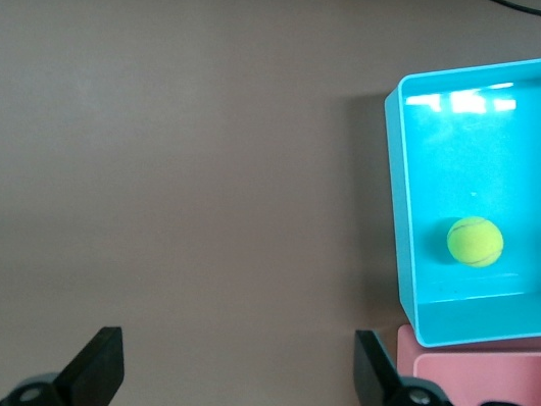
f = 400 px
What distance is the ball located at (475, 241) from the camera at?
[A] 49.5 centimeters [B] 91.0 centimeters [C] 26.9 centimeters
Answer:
[A] 49.5 centimeters
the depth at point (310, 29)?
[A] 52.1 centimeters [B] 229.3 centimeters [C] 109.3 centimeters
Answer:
[A] 52.1 centimeters
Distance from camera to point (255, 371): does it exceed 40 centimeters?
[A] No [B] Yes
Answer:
[B] Yes
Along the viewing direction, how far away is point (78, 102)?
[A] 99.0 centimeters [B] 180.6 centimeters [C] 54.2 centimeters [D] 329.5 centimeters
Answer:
[C] 54.2 centimeters
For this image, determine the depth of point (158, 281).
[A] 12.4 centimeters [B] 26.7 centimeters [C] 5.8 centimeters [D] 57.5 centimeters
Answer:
[D] 57.5 centimeters
